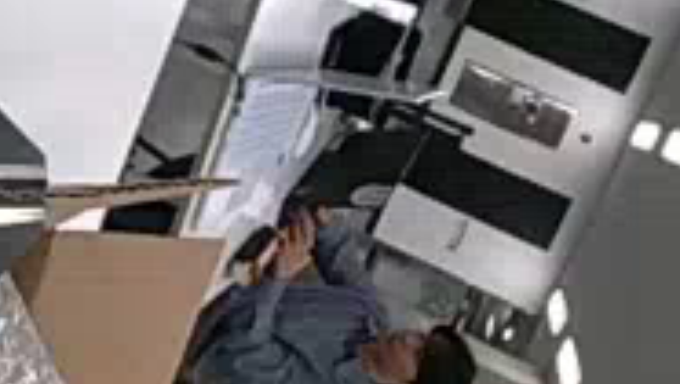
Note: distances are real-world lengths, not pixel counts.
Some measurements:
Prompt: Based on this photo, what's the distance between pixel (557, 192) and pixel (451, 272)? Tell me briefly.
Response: Roughly 132 cm in a straight line.

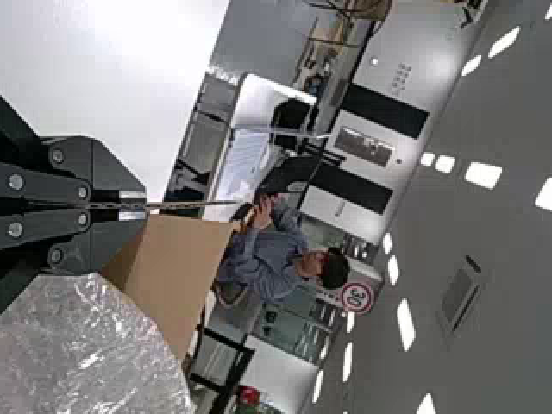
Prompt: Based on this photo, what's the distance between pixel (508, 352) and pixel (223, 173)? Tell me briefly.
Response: Roughly 262 cm in a straight line.

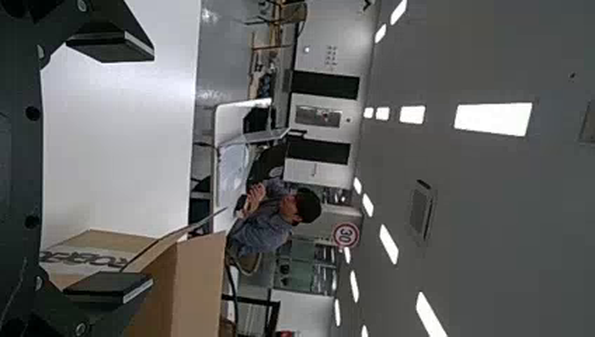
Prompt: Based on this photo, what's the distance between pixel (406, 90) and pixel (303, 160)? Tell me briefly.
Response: Roughly 353 cm in a straight line.

